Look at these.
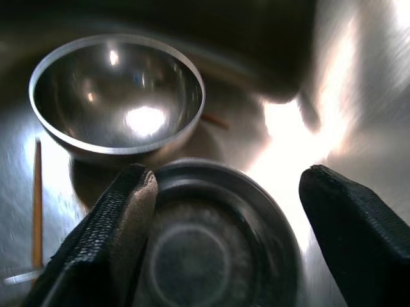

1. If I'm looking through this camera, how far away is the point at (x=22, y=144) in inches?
Approx. 9.4 in
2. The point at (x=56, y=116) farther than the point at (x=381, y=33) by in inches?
Approx. 1.3 in
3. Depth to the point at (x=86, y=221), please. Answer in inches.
Approx. 2.6 in
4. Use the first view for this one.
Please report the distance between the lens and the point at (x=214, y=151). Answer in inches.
Approx. 11.0 in
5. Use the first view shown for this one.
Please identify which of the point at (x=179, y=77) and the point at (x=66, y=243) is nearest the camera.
The point at (x=66, y=243)
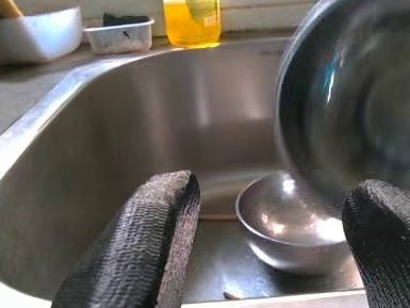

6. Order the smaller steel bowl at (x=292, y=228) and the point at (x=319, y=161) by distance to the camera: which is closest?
The point at (x=319, y=161)
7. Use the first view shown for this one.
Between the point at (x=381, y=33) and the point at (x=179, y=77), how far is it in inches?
Approx. 7.0 in
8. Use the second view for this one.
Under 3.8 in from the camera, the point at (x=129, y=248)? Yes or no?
Yes
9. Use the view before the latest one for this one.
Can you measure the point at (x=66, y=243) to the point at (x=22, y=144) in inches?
Approx. 8.8 in
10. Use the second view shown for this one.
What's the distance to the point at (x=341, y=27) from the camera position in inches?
Approx. 8.7 in
